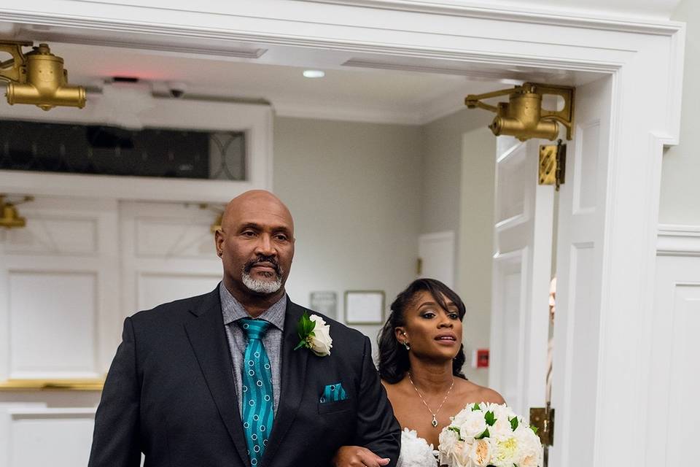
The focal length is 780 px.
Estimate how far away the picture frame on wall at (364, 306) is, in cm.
560.9
